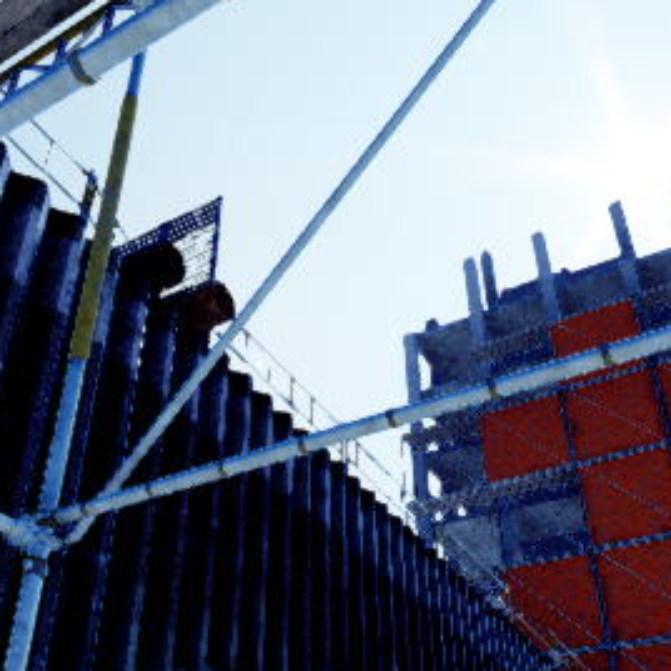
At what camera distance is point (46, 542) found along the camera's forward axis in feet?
10.6

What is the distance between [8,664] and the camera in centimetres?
289

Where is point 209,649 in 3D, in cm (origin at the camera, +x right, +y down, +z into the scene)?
(-128, 319, 766)

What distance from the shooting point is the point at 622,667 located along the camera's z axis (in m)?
29.4

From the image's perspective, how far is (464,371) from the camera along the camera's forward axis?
49.4m

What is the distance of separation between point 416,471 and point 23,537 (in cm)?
3896

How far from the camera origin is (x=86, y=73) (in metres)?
1.68

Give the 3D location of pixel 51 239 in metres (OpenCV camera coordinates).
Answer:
(-2.72, -0.87, 7.63)

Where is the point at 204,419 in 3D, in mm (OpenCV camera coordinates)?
(-1511, 998, 8948)

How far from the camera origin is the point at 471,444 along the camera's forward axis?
4094 centimetres

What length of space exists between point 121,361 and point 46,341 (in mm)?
1043

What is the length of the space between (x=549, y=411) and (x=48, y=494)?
3578 centimetres

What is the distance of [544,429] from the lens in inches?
1452

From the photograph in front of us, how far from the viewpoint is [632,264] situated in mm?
42316

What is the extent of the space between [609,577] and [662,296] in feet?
46.3

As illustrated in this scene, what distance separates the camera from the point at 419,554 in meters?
13.5
